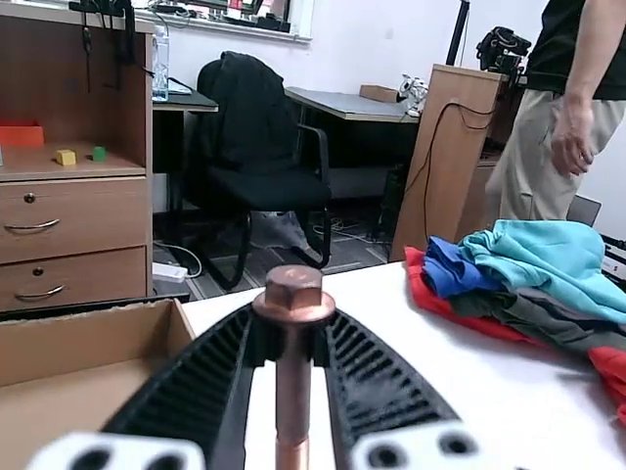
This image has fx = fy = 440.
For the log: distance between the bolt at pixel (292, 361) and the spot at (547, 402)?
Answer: I'd say 36.9cm.
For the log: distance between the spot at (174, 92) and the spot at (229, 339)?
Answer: I'd say 236.7cm.
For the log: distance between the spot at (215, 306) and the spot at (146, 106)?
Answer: I'd say 103.2cm.
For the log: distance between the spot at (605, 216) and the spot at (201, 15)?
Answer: I'd say 273.5cm.
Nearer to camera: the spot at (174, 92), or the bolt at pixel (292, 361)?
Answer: Closer: the bolt at pixel (292, 361)
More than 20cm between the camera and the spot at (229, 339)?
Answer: no
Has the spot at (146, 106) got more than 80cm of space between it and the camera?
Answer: yes
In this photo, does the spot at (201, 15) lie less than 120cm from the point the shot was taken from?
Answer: no
